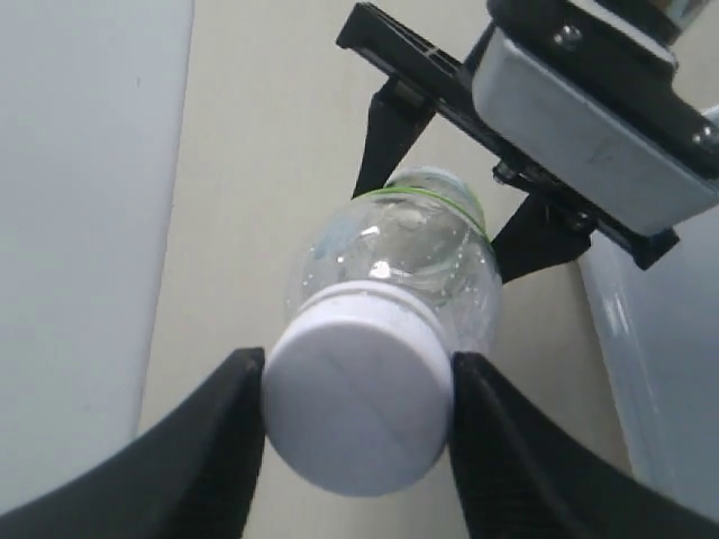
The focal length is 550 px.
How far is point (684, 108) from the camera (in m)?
0.14
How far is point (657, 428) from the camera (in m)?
0.27
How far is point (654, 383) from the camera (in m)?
0.27
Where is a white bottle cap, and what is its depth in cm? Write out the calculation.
Pixel: (357, 392)
Edge pixels: (263, 388), (452, 388)
Apparent size = 452 − 263 = 189 px
Physical size ≈ 3.6 cm
Distance = focal length × physical size / apparent size = 550 × 3.6 / 189 = 10.5 cm
